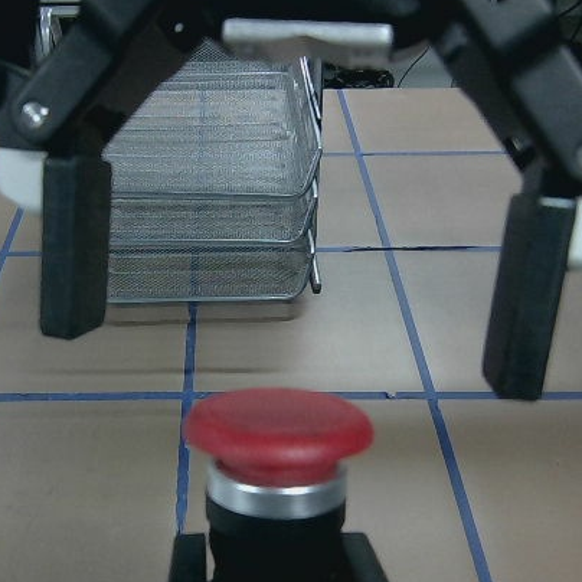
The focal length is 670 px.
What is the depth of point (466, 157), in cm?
98.5
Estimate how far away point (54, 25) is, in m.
0.149
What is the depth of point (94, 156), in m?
0.145
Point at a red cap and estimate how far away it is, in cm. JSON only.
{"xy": [272, 437], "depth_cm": 12.3}
